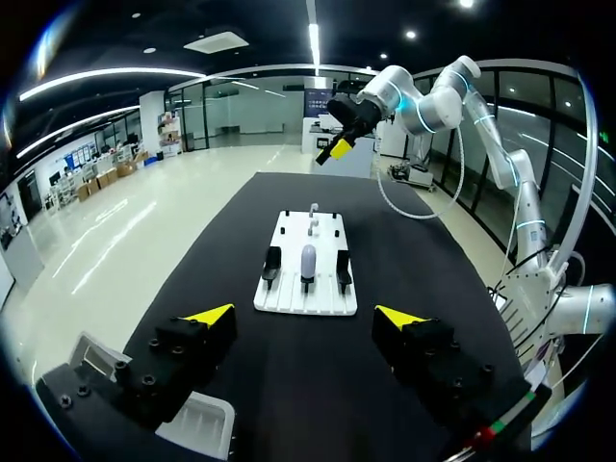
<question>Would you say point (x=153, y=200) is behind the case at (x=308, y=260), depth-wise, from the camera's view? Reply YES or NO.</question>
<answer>YES</answer>
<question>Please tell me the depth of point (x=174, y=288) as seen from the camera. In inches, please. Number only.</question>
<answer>11.8</answer>
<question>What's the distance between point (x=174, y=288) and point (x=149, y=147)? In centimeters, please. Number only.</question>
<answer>583.7</answer>
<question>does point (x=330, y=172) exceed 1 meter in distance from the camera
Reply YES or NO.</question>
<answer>YES</answer>
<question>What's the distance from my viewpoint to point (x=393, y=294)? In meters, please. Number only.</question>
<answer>0.314</answer>
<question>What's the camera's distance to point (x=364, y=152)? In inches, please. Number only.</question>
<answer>96.4</answer>
